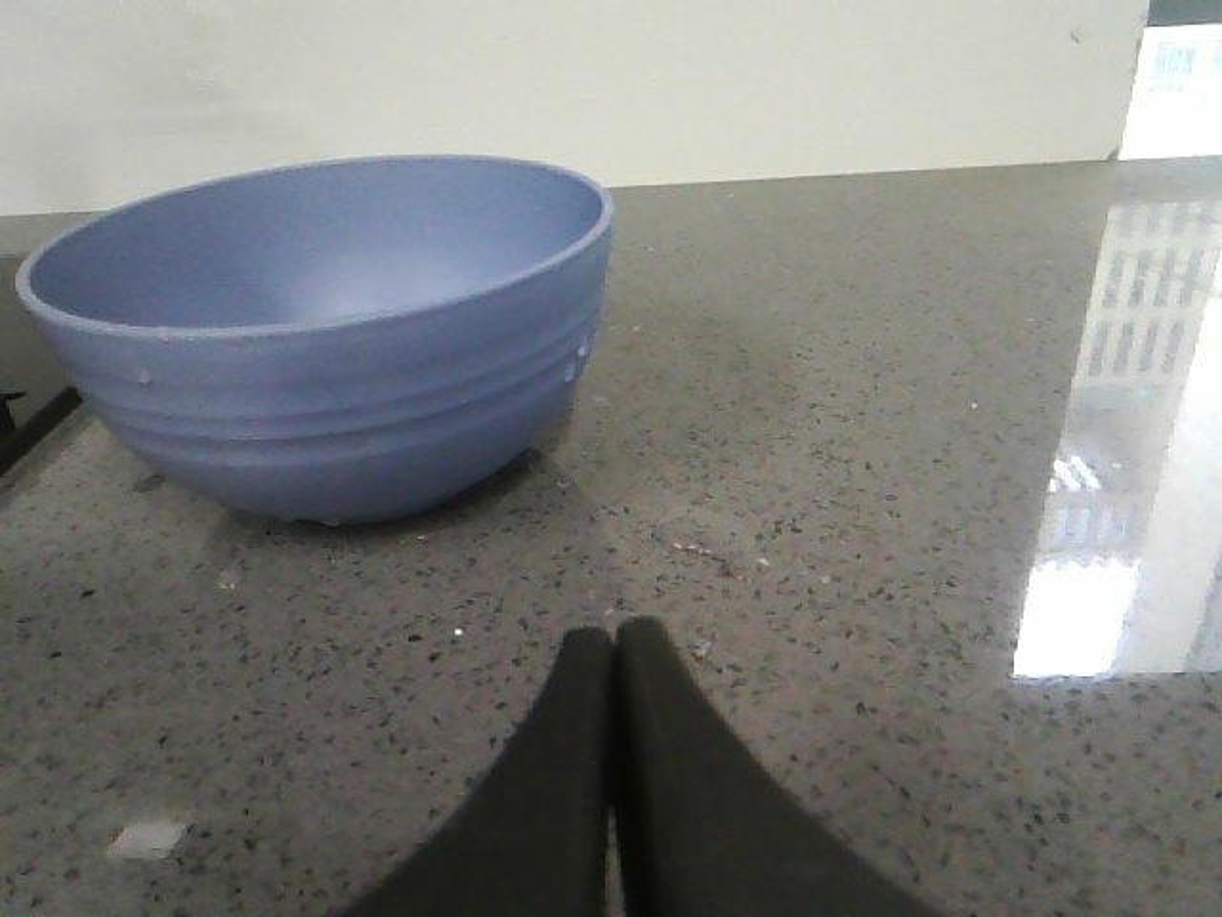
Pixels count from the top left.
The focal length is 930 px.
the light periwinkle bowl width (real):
0.122 m
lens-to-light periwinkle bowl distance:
0.188 m
